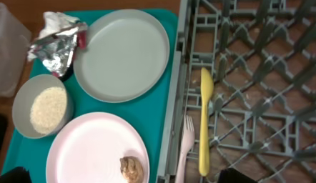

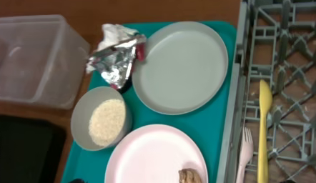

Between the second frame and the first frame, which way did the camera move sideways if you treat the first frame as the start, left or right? Left.
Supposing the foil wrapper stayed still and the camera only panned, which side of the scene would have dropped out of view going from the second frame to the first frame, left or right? Left.
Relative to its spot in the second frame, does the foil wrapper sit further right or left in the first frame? Left.
